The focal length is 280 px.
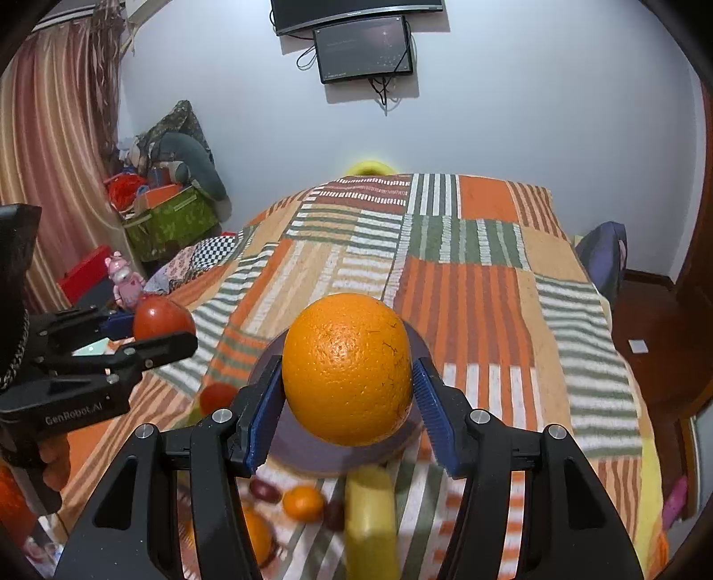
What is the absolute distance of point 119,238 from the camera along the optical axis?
3.959 ft

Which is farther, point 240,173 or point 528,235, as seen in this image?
point 240,173

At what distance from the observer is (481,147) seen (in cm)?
98.6

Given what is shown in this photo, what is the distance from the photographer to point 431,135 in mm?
1023

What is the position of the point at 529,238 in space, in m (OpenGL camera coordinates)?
(0.320, 0.103, -0.407)

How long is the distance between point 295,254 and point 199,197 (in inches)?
51.83

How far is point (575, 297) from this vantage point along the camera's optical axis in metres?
0.313

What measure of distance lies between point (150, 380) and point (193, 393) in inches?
3.69

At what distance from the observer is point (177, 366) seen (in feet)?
1.062

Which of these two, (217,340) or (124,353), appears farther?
(217,340)

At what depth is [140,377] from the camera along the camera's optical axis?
0.110 meters

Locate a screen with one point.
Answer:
[363,47]

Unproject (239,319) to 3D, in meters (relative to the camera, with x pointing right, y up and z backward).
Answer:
(-0.150, -0.032, -0.358)

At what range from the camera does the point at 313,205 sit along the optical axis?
51.4 centimetres

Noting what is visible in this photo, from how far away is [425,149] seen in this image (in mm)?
1075

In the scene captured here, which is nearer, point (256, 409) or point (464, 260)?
point (256, 409)

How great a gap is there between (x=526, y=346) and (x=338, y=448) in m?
0.223

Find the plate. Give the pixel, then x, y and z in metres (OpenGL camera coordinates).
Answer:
(312,462), at (-0.031, -0.141, -0.203)

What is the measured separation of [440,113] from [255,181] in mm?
1025
